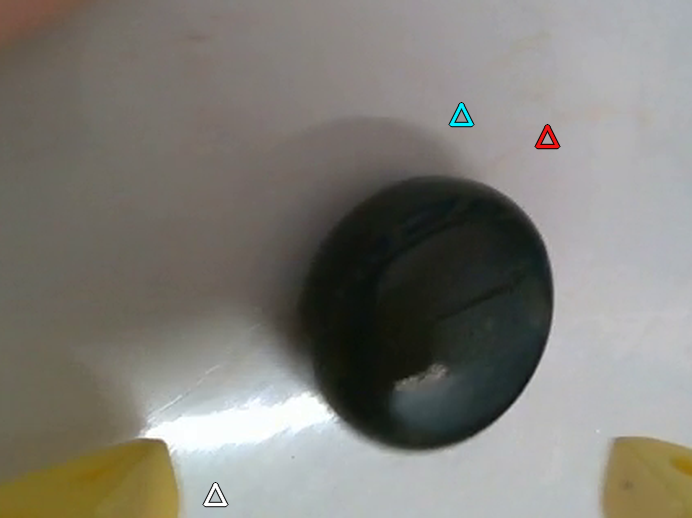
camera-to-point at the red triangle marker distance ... 13.2 cm
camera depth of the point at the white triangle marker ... 11.3 cm
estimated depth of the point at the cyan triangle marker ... 12.0 cm
